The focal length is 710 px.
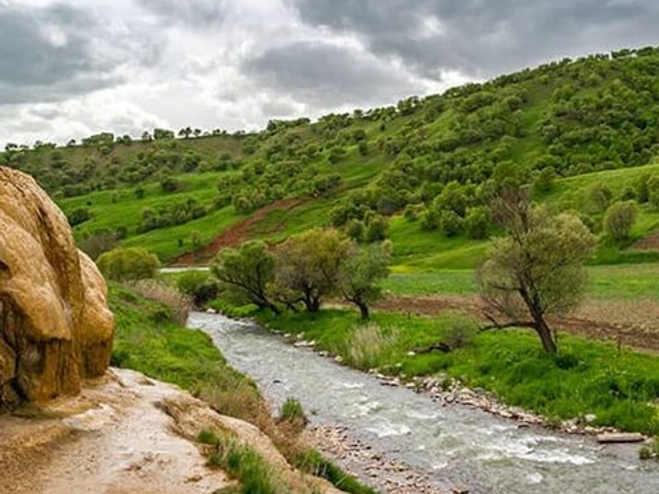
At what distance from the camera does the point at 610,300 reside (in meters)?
55.0

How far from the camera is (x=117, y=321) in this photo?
45099 millimetres

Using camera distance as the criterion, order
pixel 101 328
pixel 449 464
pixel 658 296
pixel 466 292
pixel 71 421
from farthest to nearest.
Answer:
pixel 466 292
pixel 658 296
pixel 449 464
pixel 101 328
pixel 71 421

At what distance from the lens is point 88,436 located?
14.4 meters

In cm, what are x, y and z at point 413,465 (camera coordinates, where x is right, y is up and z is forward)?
(305, -795, 2592)

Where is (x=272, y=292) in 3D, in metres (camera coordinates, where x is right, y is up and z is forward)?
(-5.87, -4.63, 72.66)

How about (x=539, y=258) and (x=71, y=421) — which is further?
(x=539, y=258)

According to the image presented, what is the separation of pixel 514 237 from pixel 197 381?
1768 centimetres

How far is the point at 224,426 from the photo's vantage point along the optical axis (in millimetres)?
18587

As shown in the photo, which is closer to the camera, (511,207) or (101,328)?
(101,328)

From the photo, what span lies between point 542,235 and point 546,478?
15.1 metres

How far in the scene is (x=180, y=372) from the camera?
32.3 meters

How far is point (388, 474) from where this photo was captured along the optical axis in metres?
24.9

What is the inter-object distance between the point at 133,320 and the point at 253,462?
35.4 metres

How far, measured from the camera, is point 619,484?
23.3m

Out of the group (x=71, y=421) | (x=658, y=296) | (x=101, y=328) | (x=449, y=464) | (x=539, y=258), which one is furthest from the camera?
(x=658, y=296)

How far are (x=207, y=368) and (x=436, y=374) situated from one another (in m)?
13.5

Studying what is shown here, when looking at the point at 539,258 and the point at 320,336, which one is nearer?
the point at 539,258

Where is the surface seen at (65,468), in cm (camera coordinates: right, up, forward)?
(-464, -389, 1247)

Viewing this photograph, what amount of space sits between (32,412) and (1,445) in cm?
191

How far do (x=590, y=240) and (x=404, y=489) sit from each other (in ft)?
62.4

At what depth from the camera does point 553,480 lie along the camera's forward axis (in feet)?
78.0

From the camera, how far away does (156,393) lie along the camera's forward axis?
20087 mm
